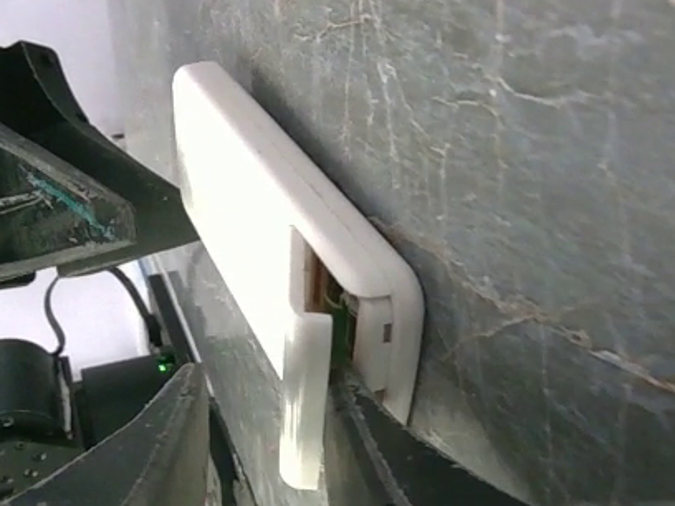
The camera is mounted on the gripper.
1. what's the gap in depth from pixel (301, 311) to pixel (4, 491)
roughly 23.4 centimeters
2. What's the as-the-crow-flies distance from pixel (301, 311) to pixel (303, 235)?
roughly 1.6 centimeters
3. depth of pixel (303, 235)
roughly 15.0 centimeters
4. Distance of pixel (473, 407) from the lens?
roughly 12.9 centimeters
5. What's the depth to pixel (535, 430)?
roughly 11.2 centimeters
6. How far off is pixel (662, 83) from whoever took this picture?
roughly 8.0 centimeters
